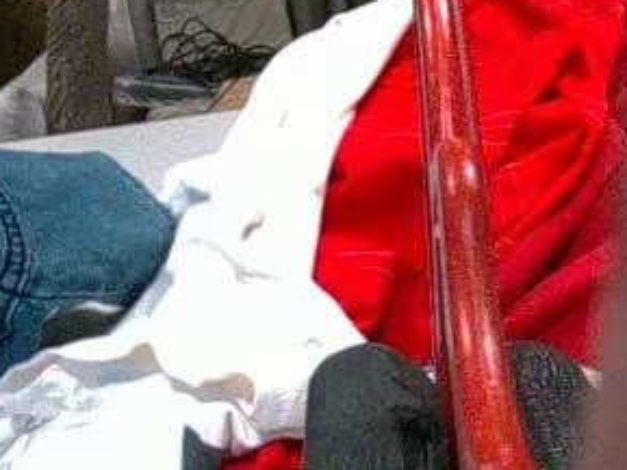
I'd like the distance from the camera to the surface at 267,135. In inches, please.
15.5 inches

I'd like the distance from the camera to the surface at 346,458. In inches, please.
2.8 inches

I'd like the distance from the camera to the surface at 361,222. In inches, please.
13.3 inches

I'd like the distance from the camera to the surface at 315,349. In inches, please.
10.8 inches

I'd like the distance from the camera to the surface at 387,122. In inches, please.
14.5 inches

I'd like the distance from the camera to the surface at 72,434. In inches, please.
11.7 inches

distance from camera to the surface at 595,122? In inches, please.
13.0 inches

